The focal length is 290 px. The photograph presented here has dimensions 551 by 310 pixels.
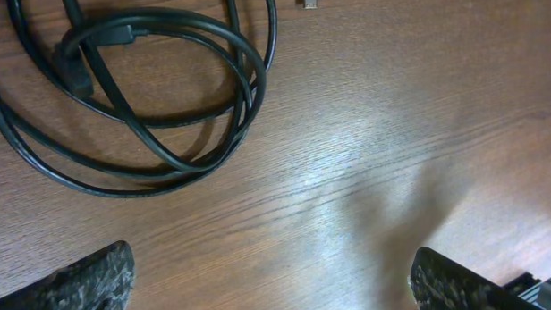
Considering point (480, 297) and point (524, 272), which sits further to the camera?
point (524, 272)

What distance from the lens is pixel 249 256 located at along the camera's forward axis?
265mm

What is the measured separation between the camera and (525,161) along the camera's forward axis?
384 millimetres

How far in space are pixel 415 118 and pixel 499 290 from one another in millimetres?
244

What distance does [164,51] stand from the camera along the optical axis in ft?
0.611

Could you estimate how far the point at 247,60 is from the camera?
20.6cm

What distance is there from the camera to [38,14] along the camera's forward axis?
158 mm

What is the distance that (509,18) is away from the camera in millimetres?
286

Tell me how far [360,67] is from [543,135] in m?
0.322

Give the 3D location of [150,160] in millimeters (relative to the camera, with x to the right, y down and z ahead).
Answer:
(-88, 4, 205)

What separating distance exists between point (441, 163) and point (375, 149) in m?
0.100

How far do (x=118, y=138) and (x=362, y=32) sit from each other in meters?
0.199

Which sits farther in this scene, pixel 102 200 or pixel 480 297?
pixel 102 200

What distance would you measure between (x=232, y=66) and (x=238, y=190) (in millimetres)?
99

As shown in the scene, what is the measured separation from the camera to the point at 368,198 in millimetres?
297

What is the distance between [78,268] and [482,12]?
35.6 centimetres

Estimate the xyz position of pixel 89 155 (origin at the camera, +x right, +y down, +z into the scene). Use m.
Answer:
(-0.122, 0.000, 0.190)

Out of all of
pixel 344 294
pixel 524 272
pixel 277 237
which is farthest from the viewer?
pixel 524 272

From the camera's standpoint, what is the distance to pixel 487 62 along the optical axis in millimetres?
296

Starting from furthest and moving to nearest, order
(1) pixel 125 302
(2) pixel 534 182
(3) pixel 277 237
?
(2) pixel 534 182 > (3) pixel 277 237 > (1) pixel 125 302

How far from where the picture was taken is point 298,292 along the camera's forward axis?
305 millimetres

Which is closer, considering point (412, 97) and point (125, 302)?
point (125, 302)

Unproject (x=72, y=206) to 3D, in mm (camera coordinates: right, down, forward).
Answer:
(-138, 35, 196)
